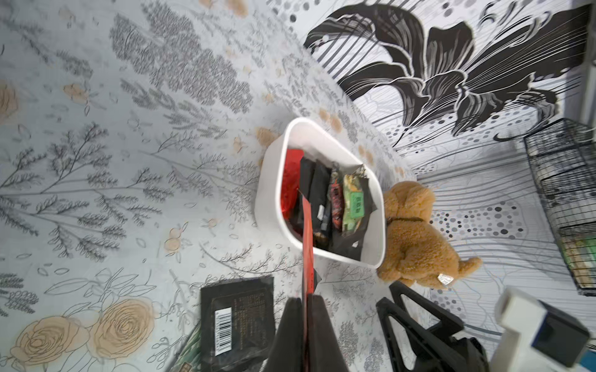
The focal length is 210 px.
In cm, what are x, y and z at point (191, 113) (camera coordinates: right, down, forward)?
(-12.6, -7.9, 23.9)

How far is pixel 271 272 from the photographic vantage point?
273 mm

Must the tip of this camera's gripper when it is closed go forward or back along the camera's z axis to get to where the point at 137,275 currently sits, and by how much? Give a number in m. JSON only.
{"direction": "forward", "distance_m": 0.083}

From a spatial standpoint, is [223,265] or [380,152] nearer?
[223,265]

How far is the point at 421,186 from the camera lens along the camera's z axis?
0.476 m

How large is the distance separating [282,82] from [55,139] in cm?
28.9

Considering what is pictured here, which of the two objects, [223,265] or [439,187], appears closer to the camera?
[223,265]

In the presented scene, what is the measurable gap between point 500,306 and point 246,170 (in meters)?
0.299

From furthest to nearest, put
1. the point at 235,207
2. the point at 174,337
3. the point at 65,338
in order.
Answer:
the point at 235,207 > the point at 174,337 > the point at 65,338

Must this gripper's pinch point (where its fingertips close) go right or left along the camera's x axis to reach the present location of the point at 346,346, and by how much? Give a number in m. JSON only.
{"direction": "right", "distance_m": 0.074}

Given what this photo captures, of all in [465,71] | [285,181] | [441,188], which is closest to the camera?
[285,181]

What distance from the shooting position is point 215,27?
285 millimetres

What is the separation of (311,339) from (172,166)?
0.691 feet

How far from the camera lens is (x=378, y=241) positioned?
0.374 meters

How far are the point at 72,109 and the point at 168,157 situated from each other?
0.073 m

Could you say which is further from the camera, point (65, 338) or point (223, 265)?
point (223, 265)

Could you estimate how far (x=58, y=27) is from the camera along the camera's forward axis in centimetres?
17.3

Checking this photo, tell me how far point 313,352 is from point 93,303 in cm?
19.0

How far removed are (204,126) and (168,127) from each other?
0.038 m

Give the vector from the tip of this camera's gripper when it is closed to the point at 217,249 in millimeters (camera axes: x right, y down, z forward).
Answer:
(-93, 13, 136)

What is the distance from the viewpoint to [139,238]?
0.184m

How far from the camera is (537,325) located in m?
0.176

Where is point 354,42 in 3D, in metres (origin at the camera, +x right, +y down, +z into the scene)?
(0.106, -0.278, 0.428)

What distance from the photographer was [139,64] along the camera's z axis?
0.689 ft

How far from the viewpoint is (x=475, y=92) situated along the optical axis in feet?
1.712

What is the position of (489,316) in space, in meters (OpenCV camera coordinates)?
(0.551, 0.356, 0.616)

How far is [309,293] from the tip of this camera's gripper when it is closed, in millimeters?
14
